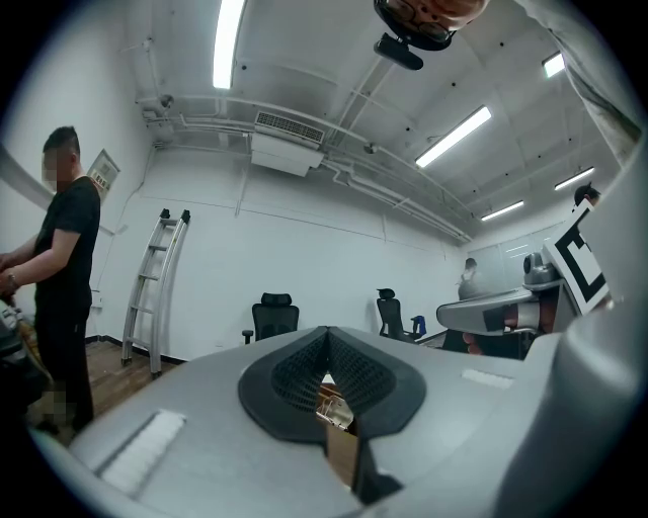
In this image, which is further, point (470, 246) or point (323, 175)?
point (470, 246)

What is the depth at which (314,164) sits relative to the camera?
481.3 cm

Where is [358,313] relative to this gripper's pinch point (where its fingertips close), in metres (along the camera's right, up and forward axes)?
(1.142, -2.069, 5.395)

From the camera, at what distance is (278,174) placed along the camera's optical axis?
18.224 ft

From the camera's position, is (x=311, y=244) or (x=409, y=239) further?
(x=409, y=239)

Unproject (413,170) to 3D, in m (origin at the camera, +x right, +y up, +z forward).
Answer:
(4.382, 4.471, 6.663)

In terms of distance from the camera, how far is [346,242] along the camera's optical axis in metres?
6.03

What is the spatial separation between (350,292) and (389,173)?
5.56m

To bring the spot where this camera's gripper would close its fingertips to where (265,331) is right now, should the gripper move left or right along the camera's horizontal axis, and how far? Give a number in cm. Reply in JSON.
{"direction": "left", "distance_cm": 148.8}

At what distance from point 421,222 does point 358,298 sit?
7.00 m

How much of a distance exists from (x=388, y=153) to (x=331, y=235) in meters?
3.58

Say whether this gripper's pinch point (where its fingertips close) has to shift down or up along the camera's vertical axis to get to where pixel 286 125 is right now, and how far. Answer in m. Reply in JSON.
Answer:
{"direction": "up", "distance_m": 3.891}

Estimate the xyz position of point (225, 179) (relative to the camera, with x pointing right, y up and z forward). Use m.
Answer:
(-3.773, 2.843, 4.622)

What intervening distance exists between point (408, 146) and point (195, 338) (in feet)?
34.12

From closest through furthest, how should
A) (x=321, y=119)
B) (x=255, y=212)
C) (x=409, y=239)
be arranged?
(x=321, y=119), (x=255, y=212), (x=409, y=239)

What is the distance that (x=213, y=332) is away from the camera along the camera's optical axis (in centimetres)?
344.8

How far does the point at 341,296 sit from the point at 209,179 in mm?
6494

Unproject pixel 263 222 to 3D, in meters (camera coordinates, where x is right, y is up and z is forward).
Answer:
(-2.190, 1.189, 4.880)

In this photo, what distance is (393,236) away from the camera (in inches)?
286.57

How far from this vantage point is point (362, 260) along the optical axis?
6.14 m

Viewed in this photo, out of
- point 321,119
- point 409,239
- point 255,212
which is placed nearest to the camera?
point 321,119

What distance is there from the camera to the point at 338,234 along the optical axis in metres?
5.97

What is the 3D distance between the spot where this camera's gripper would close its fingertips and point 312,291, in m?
5.02

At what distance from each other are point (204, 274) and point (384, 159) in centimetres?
845.7

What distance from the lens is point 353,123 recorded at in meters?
4.35

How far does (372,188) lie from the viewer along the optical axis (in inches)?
228.31

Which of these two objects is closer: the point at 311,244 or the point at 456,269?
the point at 311,244
